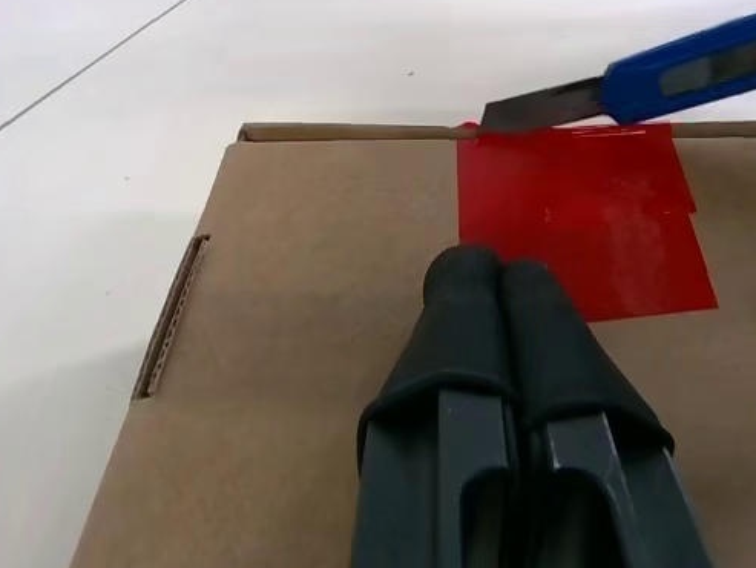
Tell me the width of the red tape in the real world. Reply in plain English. 47 mm wide.
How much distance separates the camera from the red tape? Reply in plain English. Roughly 128 mm.
